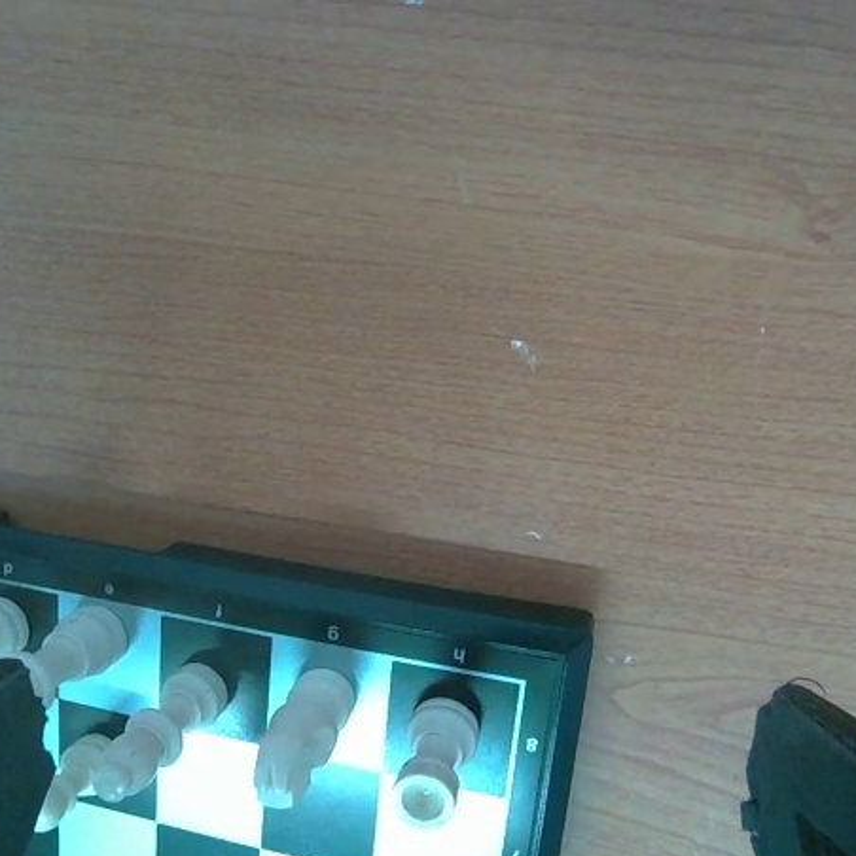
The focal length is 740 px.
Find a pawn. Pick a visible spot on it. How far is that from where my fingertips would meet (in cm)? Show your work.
Where the fingertips would meet: pixel (402, 716), depth ≈ 9.5 cm
Pawn: pixel (194, 699), depth ≈ 18.6 cm
Forward = object depth − fingertip depth = 18.6 − 9.5 = 9.1 cm
Right of the fingertips ≈ -5.2 cm
Down from the fingertips ≈ 2.8 cm
Distance = √(forward² + right² + down²) = √(9.1² + (-5.2)² + 2.8²) = 10.8 cm
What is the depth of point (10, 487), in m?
0.220
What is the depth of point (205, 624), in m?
0.193
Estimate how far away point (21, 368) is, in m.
0.212
